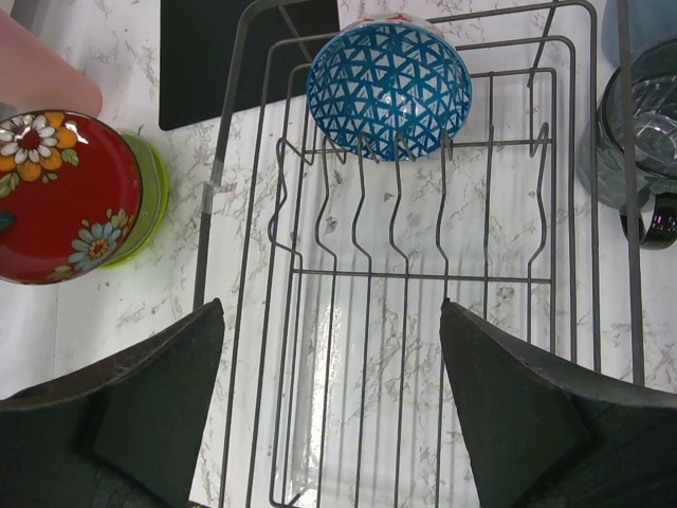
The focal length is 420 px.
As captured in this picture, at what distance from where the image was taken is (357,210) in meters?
0.38

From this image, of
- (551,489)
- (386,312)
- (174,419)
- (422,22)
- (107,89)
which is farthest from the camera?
(107,89)

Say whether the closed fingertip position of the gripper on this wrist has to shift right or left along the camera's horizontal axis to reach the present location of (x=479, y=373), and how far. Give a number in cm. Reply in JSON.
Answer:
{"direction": "right", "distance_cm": 4.0}

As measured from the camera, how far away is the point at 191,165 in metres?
0.44

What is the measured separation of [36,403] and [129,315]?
407mm

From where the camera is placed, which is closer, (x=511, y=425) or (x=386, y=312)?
(x=511, y=425)

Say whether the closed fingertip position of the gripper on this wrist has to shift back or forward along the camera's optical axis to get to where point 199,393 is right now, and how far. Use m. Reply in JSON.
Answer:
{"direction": "back", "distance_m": 0.028}

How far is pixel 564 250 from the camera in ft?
1.05

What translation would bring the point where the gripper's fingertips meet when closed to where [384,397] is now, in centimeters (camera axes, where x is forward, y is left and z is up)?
(19.3, -4.2, -9.7)

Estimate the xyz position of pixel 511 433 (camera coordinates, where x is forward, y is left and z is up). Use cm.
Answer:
(9.0, -3.8, -3.9)

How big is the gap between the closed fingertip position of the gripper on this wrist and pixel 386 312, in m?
0.21

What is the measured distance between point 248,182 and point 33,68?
242 millimetres

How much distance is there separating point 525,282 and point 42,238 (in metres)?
0.41

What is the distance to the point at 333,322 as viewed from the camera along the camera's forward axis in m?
0.36

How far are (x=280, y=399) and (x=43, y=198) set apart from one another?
10.92 inches

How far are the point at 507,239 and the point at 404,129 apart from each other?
4.85 inches

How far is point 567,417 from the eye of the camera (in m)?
0.07

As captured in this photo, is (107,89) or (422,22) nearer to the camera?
(422,22)

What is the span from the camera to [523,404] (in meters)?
0.08

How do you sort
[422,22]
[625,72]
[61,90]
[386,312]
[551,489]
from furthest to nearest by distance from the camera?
[61,90] → [386,312] → [422,22] → [625,72] → [551,489]

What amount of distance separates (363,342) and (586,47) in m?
0.31

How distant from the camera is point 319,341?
0.37 meters

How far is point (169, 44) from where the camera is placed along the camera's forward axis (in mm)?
476

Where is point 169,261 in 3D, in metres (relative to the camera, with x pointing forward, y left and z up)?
(0.428, 0.173, -0.007)

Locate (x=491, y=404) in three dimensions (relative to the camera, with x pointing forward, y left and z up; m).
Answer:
(0.101, -0.038, -0.037)

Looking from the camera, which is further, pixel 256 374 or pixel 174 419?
pixel 256 374

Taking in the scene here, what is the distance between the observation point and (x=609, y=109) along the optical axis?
244 mm
